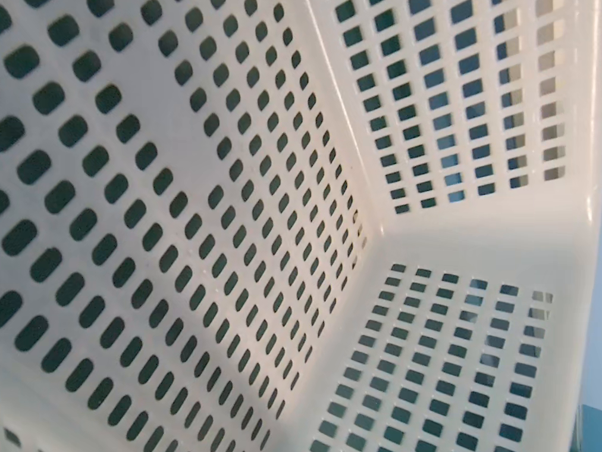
> Need the farther of the surface at (42, 98) and the surface at (541, 371) from the camera.
the surface at (541, 371)
> what depth is the surface at (539, 200) at
around 23.2 cm
> Is the separation between the surface at (0, 75) and the camera under 20 cm?
yes
> Please tell me the depth of the surface at (360, 85) as seen from the camera.
around 22.2 cm
> Please report the distance between the lens and the surface at (320, 392).
around 21.7 cm
> The surface at (410, 318) — depth?
around 24.0 cm
> Now find how far the surface at (360, 85) is from the surface at (320, 392).
around 15.2 cm
